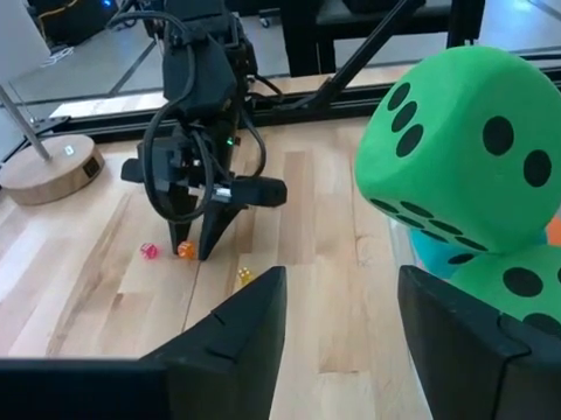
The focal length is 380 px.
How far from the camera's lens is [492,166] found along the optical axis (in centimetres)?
15.1

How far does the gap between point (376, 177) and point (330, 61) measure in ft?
2.743

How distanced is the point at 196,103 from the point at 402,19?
34.8 cm

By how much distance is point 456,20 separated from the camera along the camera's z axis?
51.9 cm

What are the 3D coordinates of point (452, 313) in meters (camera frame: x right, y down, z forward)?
(0.034, 0.021, 0.072)

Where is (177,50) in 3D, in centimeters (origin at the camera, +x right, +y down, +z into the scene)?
(-9.1, -14.2, 34.5)

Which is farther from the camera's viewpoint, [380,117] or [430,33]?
[430,33]

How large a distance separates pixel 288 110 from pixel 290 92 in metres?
0.087

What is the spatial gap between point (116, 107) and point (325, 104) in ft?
1.371

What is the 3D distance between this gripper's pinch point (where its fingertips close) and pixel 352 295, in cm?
27.5

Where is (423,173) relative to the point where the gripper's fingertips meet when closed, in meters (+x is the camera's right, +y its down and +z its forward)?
(0.040, -0.035, 0.042)

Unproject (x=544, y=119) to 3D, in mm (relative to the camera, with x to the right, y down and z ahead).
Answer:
(115, -40, 156)

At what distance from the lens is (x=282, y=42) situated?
36.04 inches

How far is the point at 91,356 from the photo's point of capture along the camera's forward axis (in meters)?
0.370

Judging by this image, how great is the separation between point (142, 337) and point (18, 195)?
33.8 centimetres

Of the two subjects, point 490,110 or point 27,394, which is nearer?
point 27,394

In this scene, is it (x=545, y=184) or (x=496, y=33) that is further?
(x=496, y=33)

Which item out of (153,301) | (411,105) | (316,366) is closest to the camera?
(411,105)

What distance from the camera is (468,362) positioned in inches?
2.62

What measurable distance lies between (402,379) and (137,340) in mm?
250

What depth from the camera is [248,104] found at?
2.121ft

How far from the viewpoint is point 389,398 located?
0.293 m

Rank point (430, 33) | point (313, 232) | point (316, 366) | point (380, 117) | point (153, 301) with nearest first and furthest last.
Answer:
point (380, 117), point (316, 366), point (153, 301), point (313, 232), point (430, 33)

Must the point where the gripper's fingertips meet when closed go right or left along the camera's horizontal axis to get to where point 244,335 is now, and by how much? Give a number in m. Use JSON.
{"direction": "left", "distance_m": 0.025}

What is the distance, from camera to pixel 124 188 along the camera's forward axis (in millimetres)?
570

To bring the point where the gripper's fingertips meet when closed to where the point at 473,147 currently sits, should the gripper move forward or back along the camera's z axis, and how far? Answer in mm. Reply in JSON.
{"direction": "forward", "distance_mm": 40}

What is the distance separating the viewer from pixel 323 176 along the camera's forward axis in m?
0.519
